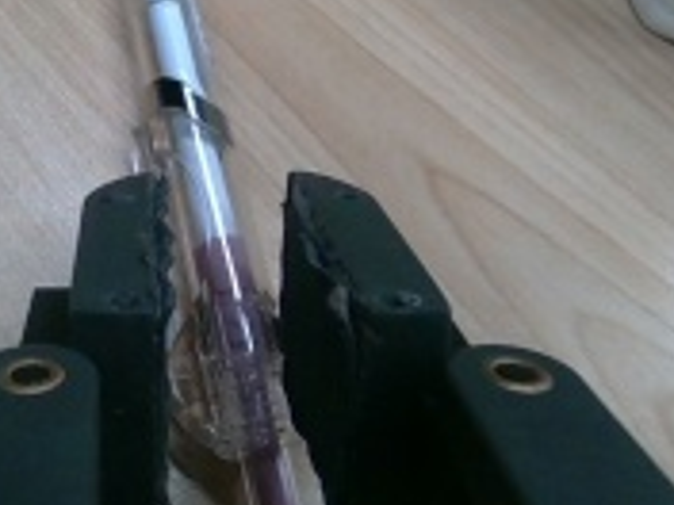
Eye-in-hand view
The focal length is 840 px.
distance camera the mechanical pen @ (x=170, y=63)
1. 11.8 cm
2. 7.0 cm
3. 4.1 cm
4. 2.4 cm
1
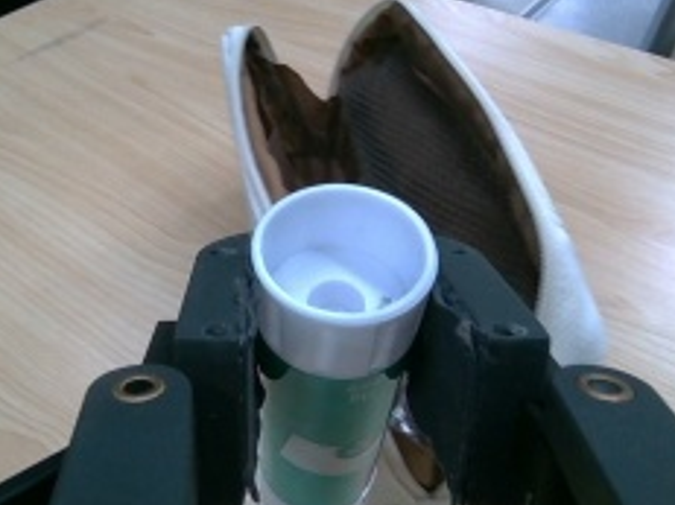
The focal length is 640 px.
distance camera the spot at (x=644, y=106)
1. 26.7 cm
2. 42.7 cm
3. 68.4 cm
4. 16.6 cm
2
